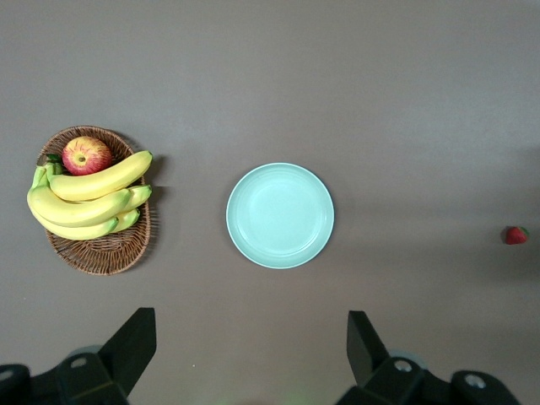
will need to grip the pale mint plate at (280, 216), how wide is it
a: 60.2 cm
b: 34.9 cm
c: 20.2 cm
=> c
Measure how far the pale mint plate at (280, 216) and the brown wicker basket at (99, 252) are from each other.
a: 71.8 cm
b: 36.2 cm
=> b
